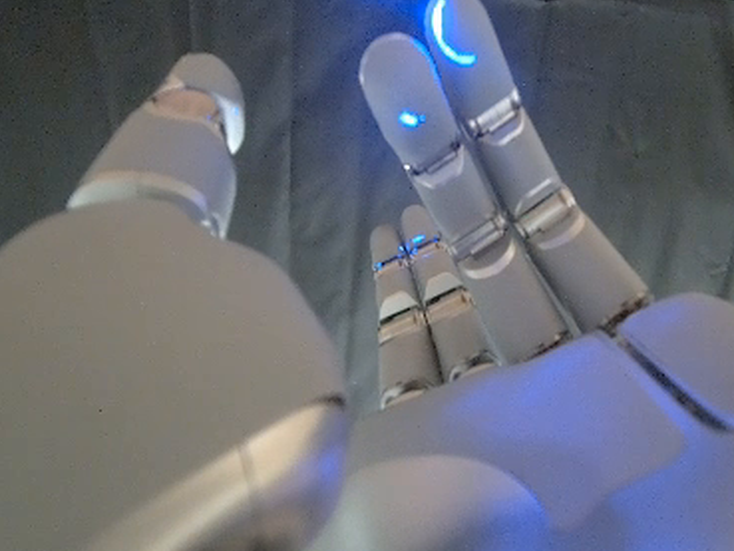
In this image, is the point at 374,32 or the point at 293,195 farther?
the point at 293,195

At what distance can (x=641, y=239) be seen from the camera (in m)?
0.57

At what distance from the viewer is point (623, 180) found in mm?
549

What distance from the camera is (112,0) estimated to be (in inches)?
20.81

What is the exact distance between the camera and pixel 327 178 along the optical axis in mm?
578

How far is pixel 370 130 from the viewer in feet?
1.81

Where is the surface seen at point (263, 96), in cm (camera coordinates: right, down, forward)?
(-11.3, -19.2, 55.0)

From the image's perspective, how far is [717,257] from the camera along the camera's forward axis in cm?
56.9

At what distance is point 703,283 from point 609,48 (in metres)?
0.35

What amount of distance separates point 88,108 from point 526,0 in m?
0.51

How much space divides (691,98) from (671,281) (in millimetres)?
243

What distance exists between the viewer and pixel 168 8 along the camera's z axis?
0.53 m

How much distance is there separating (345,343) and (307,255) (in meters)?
0.13

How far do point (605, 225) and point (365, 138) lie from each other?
1.141 feet

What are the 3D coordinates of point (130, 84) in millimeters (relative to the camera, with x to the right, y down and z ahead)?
(-252, -196, 559)

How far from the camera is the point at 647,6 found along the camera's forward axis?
48.0 cm

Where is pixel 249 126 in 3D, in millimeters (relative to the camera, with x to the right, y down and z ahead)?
(-130, -162, 563)

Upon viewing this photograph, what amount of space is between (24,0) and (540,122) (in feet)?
1.85

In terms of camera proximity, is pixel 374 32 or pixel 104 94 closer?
pixel 374 32

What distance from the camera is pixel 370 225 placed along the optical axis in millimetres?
596
